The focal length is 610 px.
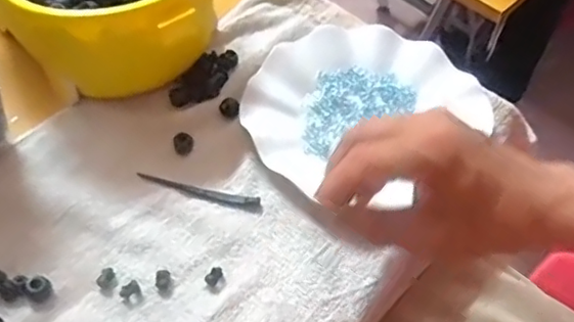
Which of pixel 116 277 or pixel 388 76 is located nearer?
pixel 116 277

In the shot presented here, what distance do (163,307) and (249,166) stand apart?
123 mm

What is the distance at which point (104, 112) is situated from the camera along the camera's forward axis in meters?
0.48

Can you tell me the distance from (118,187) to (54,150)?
6.1 cm

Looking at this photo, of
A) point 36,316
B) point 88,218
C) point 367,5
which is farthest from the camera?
point 367,5

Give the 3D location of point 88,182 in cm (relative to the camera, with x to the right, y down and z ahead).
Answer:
(-14.2, 1.5, 43.9)

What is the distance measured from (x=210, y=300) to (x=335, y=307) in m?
0.08

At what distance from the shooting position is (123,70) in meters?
0.44

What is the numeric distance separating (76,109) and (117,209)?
100mm

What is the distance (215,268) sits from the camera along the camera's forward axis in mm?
399

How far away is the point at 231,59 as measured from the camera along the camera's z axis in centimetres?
51.3

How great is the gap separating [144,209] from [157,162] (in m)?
0.04

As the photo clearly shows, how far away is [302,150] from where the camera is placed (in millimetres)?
460

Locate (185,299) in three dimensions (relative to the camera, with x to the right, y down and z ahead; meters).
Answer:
(-0.065, 0.089, 0.392)

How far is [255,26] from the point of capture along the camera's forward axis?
1.799 feet

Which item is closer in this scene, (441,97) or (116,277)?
(116,277)

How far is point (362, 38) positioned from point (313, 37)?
0.143 feet

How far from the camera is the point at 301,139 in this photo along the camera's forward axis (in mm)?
468

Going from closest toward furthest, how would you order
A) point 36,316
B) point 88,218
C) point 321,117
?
point 36,316
point 88,218
point 321,117

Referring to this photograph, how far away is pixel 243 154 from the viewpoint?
46.2 centimetres

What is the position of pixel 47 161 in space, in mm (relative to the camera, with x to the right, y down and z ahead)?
(-175, 0, 450)

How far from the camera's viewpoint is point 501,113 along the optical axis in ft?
1.63
